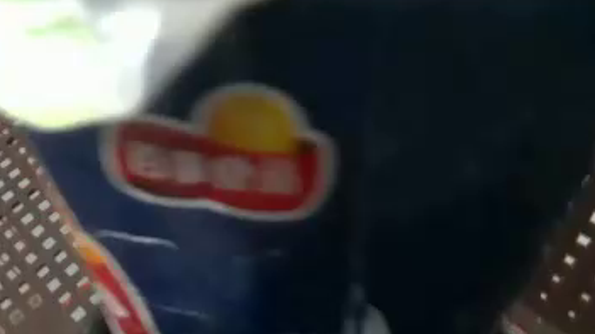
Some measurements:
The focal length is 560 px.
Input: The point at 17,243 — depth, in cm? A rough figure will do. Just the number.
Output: 26
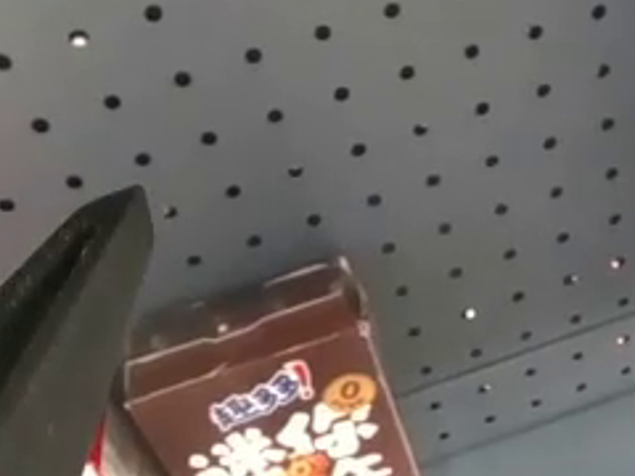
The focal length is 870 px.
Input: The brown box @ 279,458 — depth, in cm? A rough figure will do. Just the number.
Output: 35
